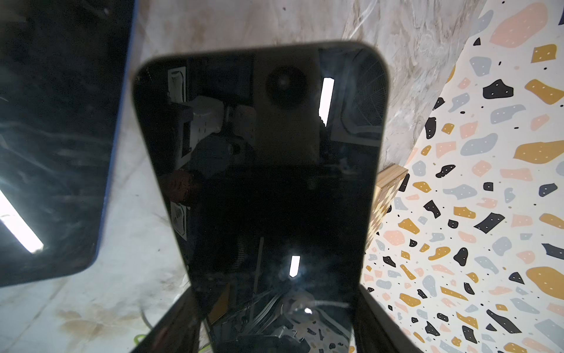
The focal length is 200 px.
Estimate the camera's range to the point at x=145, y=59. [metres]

0.093 metres

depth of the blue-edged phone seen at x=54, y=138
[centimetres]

8.1 centimetres

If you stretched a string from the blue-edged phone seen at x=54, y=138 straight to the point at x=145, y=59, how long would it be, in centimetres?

4.8 centimetres

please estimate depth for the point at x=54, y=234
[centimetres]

9.7 centimetres

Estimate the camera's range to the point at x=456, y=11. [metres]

0.276 metres

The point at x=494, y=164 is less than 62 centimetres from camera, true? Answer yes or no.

yes

